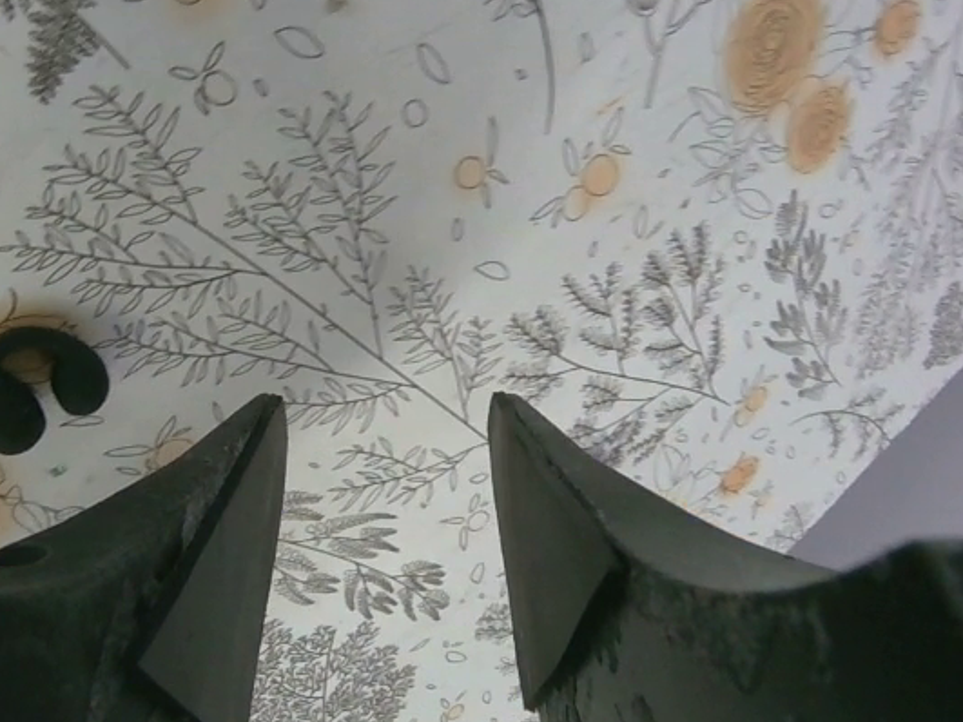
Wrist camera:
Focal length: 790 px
How far is the tiny black rounded earbud from me, looking through this camera? Use cm. Format: JSON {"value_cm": 15.0}
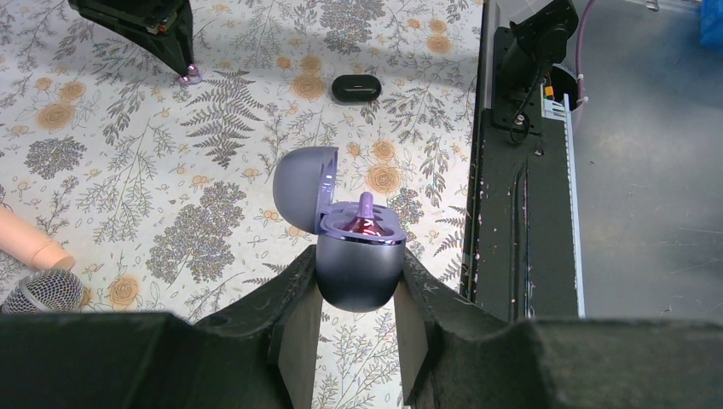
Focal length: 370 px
How far is the tiny shiny purple earbud located at (362, 225) from me, looking through this camera? Use cm. Format: JSON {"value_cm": 10.6}
